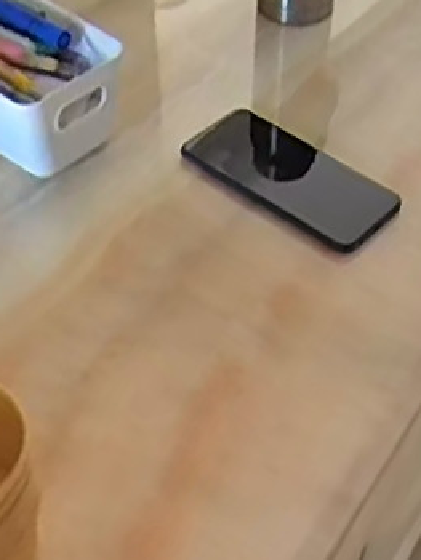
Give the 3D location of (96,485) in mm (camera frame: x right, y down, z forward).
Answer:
(-62, 112, 519)

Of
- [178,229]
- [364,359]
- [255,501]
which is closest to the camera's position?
[255,501]

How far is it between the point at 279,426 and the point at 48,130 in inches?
10.33

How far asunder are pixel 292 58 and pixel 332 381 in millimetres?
379

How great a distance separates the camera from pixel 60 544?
498 millimetres

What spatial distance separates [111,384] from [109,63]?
0.24 metres

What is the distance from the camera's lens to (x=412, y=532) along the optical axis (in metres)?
0.82

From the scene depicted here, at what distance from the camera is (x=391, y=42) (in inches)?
32.04

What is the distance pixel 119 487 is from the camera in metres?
0.52

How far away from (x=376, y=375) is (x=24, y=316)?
0.749 feet

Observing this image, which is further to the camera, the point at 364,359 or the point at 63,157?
the point at 63,157

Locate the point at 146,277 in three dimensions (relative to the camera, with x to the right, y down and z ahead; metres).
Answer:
(-0.043, -0.002, 0.621)

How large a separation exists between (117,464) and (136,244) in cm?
17.3

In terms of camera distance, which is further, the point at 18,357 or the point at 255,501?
the point at 18,357

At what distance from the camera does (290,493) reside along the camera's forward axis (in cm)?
51.2

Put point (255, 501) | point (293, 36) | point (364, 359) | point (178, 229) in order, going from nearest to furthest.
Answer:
1. point (255, 501)
2. point (364, 359)
3. point (178, 229)
4. point (293, 36)

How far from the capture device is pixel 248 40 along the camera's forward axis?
87.0 cm

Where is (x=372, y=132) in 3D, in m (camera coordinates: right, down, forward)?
(0.134, -0.122, 0.748)

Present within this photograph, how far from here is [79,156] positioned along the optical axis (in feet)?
2.20

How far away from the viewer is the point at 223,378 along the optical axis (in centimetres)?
56.3

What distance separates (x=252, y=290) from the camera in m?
0.61

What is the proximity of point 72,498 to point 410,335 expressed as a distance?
22.6 centimetres

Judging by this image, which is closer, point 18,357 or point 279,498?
point 279,498
